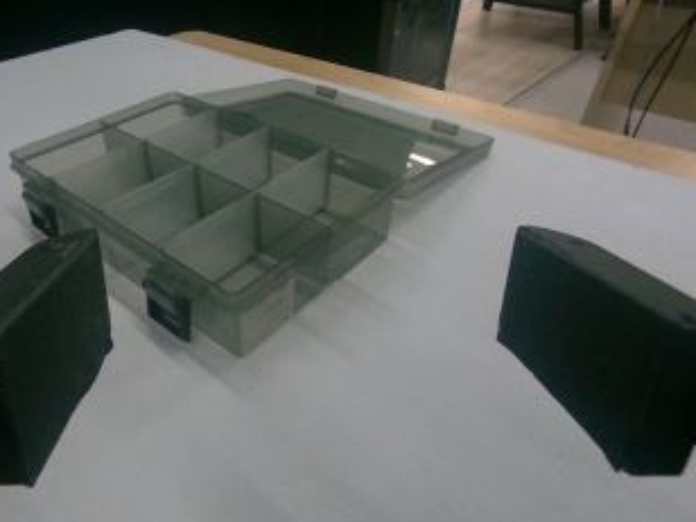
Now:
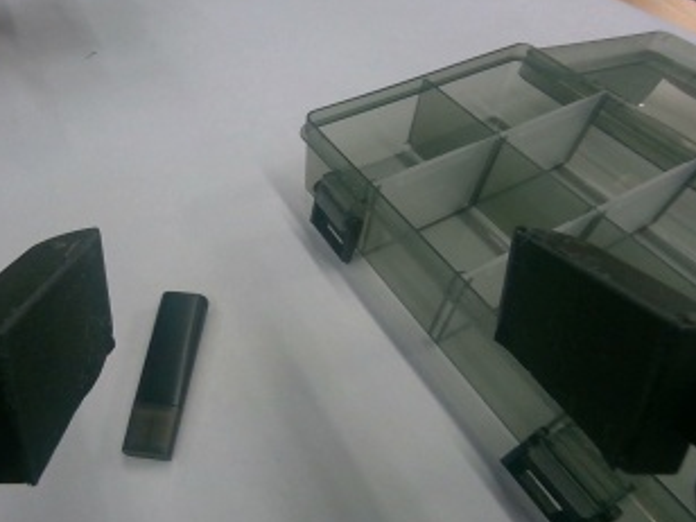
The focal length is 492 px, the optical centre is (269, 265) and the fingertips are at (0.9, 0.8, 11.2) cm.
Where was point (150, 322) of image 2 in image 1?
out of view
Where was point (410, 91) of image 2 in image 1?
[93, 131]
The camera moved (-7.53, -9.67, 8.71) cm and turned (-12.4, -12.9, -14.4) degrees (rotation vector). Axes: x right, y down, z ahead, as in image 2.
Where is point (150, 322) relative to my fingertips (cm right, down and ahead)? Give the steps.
Match in image 1: out of view, so can't triangulate
Estimated depth ~ 19.3 cm
Right of the camera = (x - centre x) * depth / focal length = (150 - 269) * 19.3 / 492 = -4.7 cm
Down from the camera = (y - centre y) * depth / focal length = (322 - 265) * 19.3 / 492 = 2.2 cm
Offset = (right, down, depth) - fingertips = (-4.7, 2.2, 19.3) - (0.9, 0.8, 11.2) = (-5.6, 1.4, 8.1) cm
Between the fingers? no
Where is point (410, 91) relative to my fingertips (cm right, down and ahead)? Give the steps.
Match in image 1: (93, 131)
Lens distortion: small
Corrected for the turn = (93, 131) rotated by (12.4, 12.9, 14.4) degrees = (253, -11)
Parallax in x = 253 - 410 = -157 px
Pixels from centre = 253 - 269 = -16 px
Depth = (focal length * move right - pixels from centre * move ahead) / parallax = (492 * (-7.53) - (-16) * 8.71) / (-157) = (-3704.76 - (-139.36)) / (-157) = -3565.4 / (-157) = 22.7 cm
Right of the camera = (x - centre x) * depth / focal length = (410 - 269) * 22.7 / 492 = 6.5 cm
Down from the camera = (y - centre y) * depth / focal length = (91 - 265) * 22.7 / 492 = -8.0 cm
Offset = (right, down, depth) - fingertips = (6.5, -8.0, 22.7) - (0.9, 0.8, 11.2) = (5.6, -8.8, 11.5) cm
Between the fingers? no
